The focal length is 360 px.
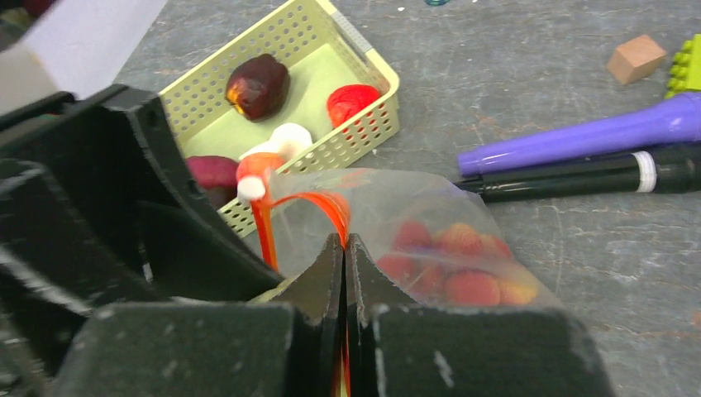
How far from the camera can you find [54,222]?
95mm

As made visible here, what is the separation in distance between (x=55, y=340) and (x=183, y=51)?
0.597 meters

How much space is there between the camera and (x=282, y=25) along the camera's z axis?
0.457 meters

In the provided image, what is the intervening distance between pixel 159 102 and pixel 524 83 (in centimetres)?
39.6

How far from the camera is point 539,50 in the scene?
0.415m

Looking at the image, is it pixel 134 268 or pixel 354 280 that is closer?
pixel 354 280

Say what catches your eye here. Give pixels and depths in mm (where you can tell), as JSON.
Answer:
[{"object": "black marker", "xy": [579, 178], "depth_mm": 325}, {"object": "clear zip-top bag", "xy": [413, 207]}, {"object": "light-green basket", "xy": [364, 141], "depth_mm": 399}, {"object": "purple marker", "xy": [579, 136], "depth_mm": 335}, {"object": "orange-red zipper", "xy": [331, 207]}]

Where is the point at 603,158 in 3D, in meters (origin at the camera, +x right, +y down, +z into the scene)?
(0.236, -0.038, 0.329)

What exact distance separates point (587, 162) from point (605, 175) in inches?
0.80

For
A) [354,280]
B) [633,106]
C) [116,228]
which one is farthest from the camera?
[633,106]

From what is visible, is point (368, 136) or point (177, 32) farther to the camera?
point (177, 32)

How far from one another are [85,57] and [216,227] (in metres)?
0.688

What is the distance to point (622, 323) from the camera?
30.2cm

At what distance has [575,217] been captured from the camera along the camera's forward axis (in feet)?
1.119

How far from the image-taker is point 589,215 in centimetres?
33.8

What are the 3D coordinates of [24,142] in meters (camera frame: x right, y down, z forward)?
(-0.090, -0.016, 0.099)

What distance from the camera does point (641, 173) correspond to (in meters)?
0.306

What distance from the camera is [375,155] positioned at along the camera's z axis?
1.396ft
